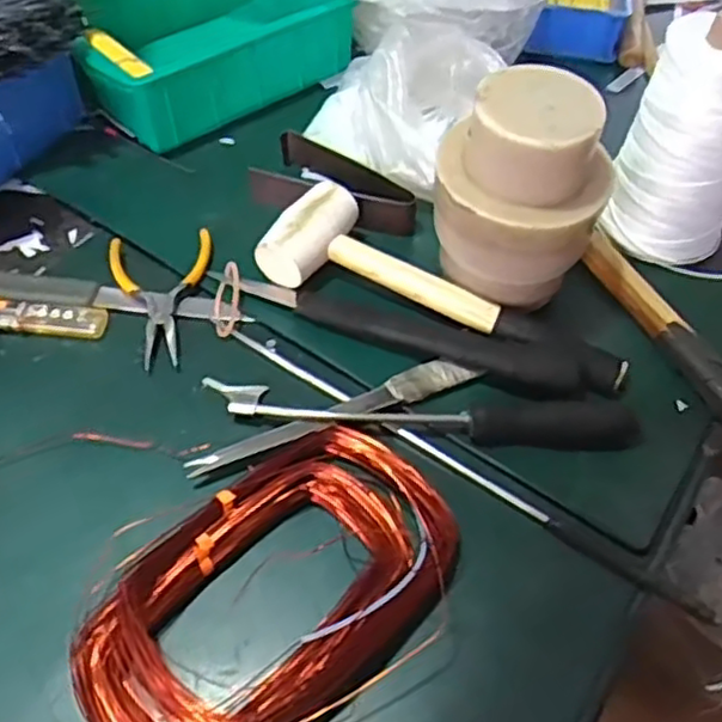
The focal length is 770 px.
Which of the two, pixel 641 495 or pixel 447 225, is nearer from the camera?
pixel 641 495

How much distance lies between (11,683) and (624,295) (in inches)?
17.70

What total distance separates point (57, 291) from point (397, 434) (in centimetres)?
27.0

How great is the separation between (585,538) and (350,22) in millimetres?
519

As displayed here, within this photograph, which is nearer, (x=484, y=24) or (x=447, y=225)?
(x=447, y=225)

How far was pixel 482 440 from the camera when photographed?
482 millimetres

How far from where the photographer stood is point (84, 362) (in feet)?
1.722

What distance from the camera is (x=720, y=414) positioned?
496 mm

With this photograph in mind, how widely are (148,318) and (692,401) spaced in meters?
0.372

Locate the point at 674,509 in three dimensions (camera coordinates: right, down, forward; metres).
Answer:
(0.186, 0.088, 0.456)

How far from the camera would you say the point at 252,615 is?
428mm

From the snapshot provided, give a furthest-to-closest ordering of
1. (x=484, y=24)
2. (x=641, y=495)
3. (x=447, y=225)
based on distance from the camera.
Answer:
(x=484, y=24) → (x=447, y=225) → (x=641, y=495)

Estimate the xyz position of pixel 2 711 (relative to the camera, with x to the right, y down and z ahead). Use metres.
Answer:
(-0.180, 0.176, 0.399)

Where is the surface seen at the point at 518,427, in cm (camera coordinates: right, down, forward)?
(9.9, 4.1, 48.5)

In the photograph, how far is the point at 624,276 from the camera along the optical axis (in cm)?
55.1

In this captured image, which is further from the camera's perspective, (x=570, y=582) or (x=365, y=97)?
(x=365, y=97)

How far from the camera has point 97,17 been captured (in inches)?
27.49

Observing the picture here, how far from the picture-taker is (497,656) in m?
0.406

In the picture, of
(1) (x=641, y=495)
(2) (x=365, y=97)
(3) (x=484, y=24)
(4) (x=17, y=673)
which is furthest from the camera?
(3) (x=484, y=24)

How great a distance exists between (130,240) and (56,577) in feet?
0.867

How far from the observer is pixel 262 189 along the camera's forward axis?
0.600 meters

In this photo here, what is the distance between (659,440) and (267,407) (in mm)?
246

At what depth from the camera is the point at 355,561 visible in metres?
0.429
